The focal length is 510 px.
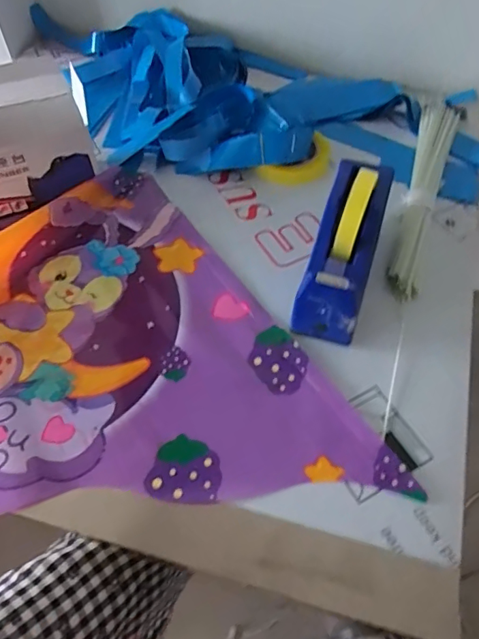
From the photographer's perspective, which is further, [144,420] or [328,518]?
[144,420]

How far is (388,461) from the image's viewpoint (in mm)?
494

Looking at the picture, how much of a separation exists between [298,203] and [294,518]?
419 mm

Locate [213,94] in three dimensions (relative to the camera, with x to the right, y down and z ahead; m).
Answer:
(-0.039, -0.337, 0.775)

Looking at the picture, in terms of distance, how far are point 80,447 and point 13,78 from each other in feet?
1.716

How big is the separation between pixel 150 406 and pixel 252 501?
14.4 centimetres

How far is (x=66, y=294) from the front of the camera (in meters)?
0.615

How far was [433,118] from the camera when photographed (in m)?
0.793

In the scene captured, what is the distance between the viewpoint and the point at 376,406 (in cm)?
53.0

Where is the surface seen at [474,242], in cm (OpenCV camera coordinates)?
(55.4, -18.0, 120.2)

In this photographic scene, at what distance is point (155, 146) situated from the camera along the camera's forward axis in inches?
29.14

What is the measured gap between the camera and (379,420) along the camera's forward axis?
0.521 metres

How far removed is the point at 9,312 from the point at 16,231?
0.096 m

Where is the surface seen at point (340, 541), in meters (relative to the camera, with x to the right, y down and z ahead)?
(0.092, 0.201, 0.454)

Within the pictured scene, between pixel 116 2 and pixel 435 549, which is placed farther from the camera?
pixel 116 2

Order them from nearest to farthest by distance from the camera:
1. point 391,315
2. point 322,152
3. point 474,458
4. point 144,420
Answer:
point 144,420 → point 391,315 → point 322,152 → point 474,458

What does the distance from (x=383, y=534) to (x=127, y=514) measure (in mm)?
239

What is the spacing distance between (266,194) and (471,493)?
68.9 cm

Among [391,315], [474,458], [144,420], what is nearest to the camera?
[144,420]

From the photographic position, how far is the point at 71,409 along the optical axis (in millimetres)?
531

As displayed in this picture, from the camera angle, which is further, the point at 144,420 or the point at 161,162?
the point at 161,162

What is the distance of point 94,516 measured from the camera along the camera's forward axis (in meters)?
0.472

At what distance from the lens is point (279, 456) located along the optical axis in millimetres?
501
